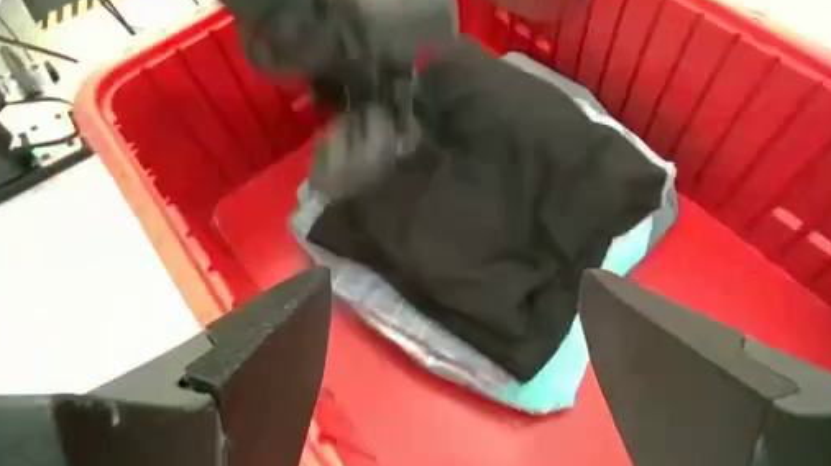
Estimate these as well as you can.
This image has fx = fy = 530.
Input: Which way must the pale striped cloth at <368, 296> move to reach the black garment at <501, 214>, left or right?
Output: right
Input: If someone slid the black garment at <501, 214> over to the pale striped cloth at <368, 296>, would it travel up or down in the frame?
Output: down
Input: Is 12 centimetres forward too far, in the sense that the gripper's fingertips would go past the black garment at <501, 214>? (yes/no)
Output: no
